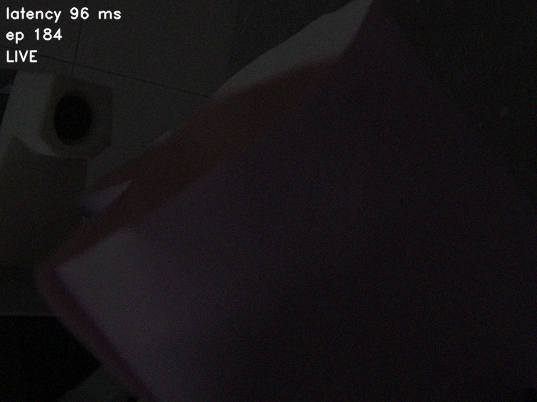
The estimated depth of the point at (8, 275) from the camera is 15.9 centimetres.
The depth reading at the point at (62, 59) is 65.4 centimetres.
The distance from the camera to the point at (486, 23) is 23.6 centimetres.
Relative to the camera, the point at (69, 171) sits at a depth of 22.2 centimetres.
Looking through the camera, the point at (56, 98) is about 20.6 centimetres away.
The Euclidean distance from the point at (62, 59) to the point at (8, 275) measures 56.4 centimetres.
